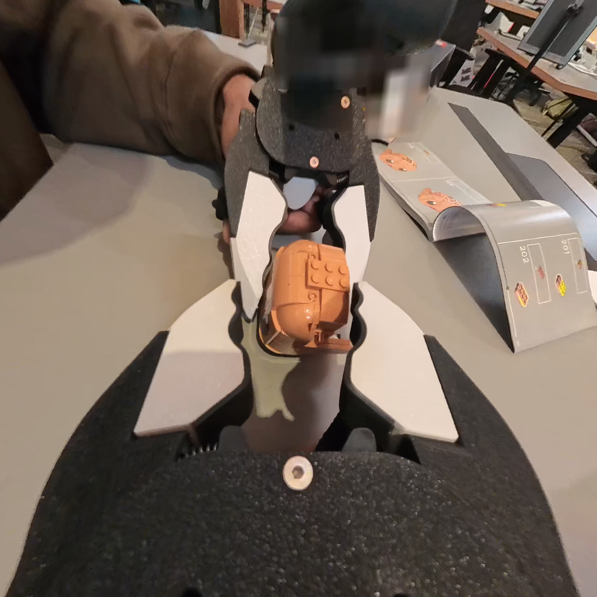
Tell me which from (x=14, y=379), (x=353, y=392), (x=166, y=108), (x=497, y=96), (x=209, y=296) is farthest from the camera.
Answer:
(x=497, y=96)

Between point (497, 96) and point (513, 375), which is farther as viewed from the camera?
point (497, 96)

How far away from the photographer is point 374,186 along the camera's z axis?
0.179 metres

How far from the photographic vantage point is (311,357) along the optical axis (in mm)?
180

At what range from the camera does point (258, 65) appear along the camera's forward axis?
460 mm

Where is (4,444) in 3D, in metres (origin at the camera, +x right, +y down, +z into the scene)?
(-0.149, 0.074, 0.127)

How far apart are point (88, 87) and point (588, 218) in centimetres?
63.4

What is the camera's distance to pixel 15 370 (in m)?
0.144

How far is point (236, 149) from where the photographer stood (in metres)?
0.146

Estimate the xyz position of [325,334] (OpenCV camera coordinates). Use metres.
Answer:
(0.015, 0.021, 0.143)

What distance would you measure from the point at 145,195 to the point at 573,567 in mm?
400

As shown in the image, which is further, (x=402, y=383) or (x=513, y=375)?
(x=513, y=375)

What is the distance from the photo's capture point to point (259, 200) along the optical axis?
0.507 ft

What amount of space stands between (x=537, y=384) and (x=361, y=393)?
0.223 m

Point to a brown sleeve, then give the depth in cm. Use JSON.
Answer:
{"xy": [122, 84], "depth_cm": 22.0}

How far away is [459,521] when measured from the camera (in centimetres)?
4.4

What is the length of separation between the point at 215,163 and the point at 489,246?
1.077ft

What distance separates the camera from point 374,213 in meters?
0.183
